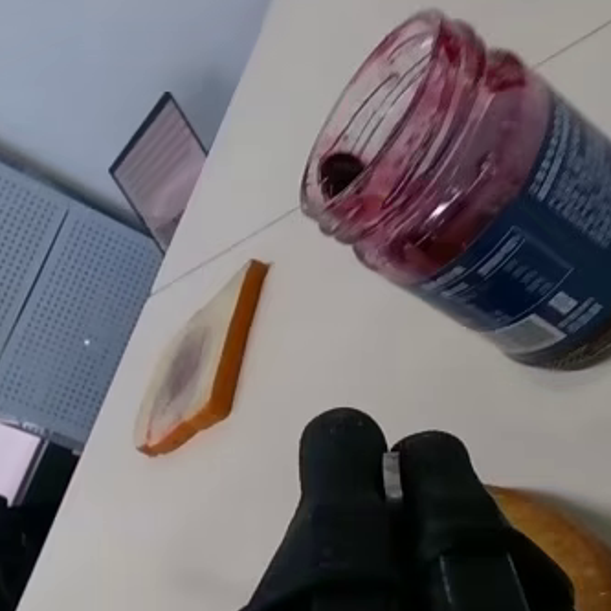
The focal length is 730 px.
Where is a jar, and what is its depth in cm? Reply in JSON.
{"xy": [459, 177], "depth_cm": 14.6}
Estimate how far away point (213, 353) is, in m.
0.416
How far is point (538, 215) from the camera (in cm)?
15.1
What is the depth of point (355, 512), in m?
0.075
